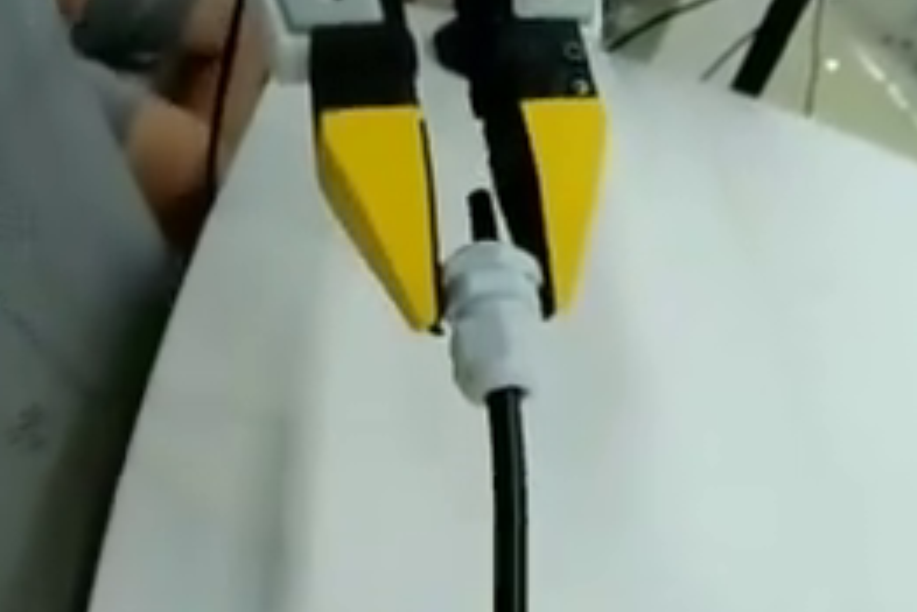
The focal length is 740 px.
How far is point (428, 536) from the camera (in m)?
0.254
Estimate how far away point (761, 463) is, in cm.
31.8
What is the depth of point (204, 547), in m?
0.228
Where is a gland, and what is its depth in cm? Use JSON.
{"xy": [488, 306], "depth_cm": 15.3}
